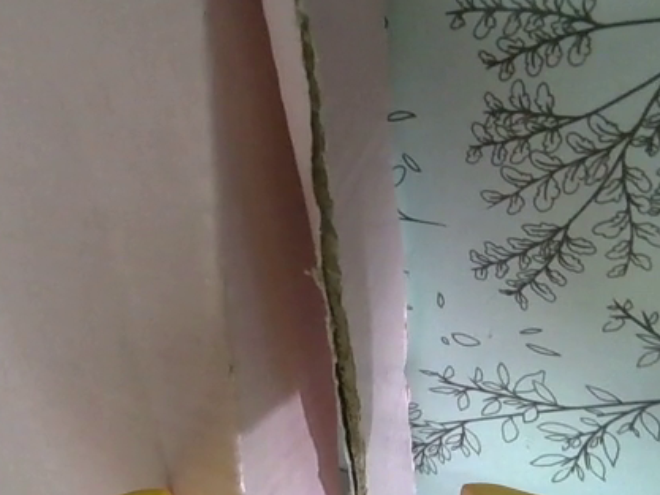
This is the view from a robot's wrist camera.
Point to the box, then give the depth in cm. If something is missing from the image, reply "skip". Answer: 5,187, 9.0 centimeters
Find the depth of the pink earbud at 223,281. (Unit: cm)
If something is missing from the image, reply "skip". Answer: skip
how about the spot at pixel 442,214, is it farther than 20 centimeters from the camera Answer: no
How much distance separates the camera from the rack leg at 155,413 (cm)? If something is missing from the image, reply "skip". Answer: skip
